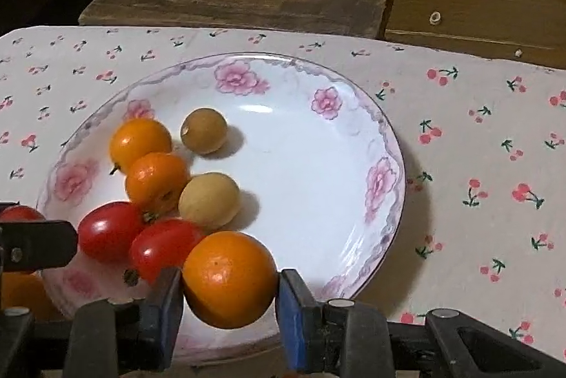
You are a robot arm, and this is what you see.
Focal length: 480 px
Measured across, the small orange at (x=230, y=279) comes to 2.8 cm.
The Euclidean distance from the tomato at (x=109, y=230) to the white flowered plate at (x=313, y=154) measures 11.4 cm.
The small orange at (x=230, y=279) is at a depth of 13.3 cm.
